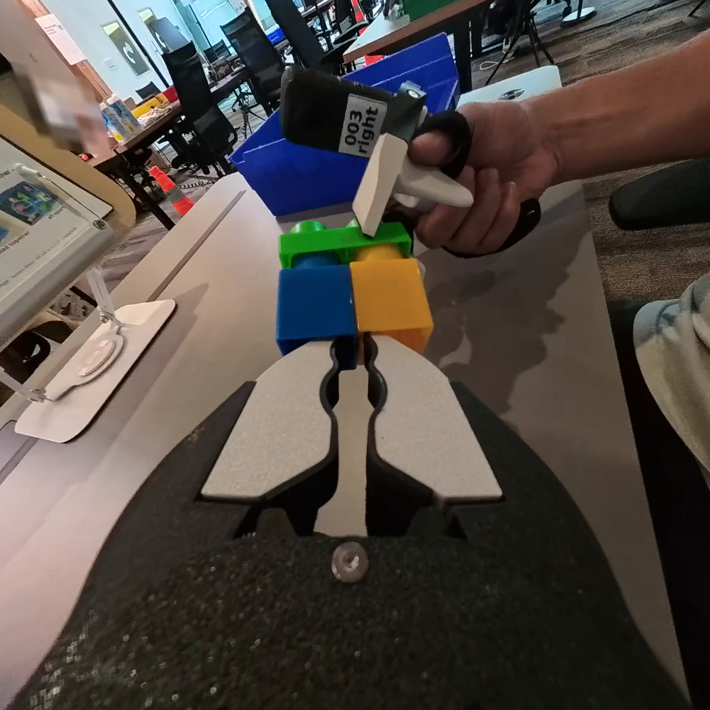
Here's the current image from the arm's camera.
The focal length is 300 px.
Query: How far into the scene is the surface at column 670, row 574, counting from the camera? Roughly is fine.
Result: 22 cm
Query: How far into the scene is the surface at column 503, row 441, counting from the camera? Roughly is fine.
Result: 7 cm
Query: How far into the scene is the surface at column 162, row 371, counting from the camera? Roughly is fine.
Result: 36 cm
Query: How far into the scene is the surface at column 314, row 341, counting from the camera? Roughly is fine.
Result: 12 cm
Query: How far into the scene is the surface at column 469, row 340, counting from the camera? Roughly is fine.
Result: 23 cm
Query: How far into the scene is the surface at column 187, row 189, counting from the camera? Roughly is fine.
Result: 355 cm
